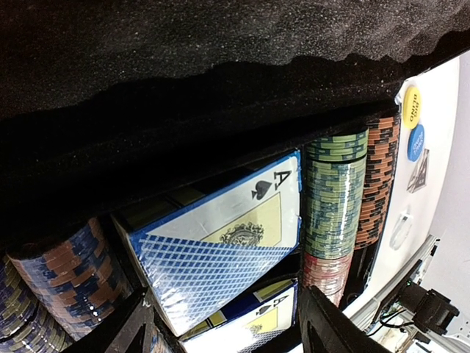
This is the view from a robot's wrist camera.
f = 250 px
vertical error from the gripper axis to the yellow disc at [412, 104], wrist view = up by 6.2 cm
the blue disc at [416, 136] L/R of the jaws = right
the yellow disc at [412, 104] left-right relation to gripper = right
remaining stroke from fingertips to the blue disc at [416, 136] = 18.4 cm
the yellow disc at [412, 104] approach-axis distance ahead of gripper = 17.2 cm
